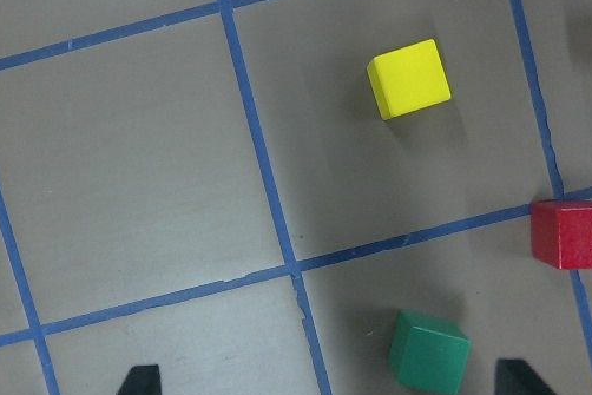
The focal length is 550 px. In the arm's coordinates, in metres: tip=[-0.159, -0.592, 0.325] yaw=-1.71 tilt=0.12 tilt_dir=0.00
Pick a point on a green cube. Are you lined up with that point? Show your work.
Green cube: at (428, 349)
Going straight down, the gripper lands at: (305, 244)
Offset right in the picture ≈ 0.095 m
Offset up in the picture ≈ -0.080 m
Picture right, in the arm's axes = (cos(yaw), sin(yaw)) = (cos(-1.71), sin(-1.71)) = (-0.139, -0.990)
Picture up, in the arm's axes = (-sin(yaw), cos(yaw)) = (0.990, -0.139)
Move = offset right · picture right + offset up · picture up = 0.095 · (-0.139, -0.990) + (-0.080) · (0.990, -0.139) = (-0.092, -0.083) m
New position = tip + move = (-0.159, -0.592) + (-0.092, -0.083) = (-0.251, -0.675) m
Distance to move = √((-0.092)² + (-0.083)²) = 0.124 m
Lined up (within 0.02 m)? 0.124 ≥ 0.02, so no
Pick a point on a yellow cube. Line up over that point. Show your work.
Yellow cube: at (408, 76)
Going straight down, the gripper lands at: (305, 244)
Offset right in the picture ≈ 0.081 m
Offset up in the picture ≈ 0.136 m
Picture right, in the arm's axes = (cos(yaw), sin(yaw)) = (cos(-1.71), sin(-1.71)) = (-0.139, -0.990)
Picture up, in the arm's axes = (-sin(yaw), cos(yaw)) = (0.990, -0.139)
Move = offset right · picture right + offset up · picture up = 0.081 · (-0.139, -0.990) + 0.136 · (0.990, -0.139) = (0.123, -0.099) m
New position = tip + move = (-0.159, -0.592) + (0.123, -0.099) = (-0.036, -0.691) m
Distance to move = √(0.123² + (-0.099)²) = 0.158 m
Lined up before the move (within 0.02 m)? 0.158 ≥ 0.02, so no
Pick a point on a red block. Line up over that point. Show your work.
Red block: at (576, 235)
Going straight down, the gripper lands at: (305, 244)
Offset right in the picture ≈ 0.212 m
Offset up in the picture ≈ 0.009 m
Picture right, in the arm's axes = (cos(yaw), sin(yaw)) = (cos(-1.71), sin(-1.71)) = (-0.139, -0.990)
Picture up, in the arm's axes = (-sin(yaw), cos(yaw)) = (0.990, -0.139)
Move = offset right · picture right + offset up · picture up = 0.212 · (-0.139, -0.990) + 0.009 · (0.990, -0.139) = (-0.021, -0.211) m
New position = tip + move = (-0.159, -0.592) + (-0.021, -0.211) = (-0.180, -0.803) m
Distance to move = √((-0.021)² + (-0.211)²) = 0.212 m
Lined up before the move (within 0.02 m)? 0.212 ≥ 0.02, so no
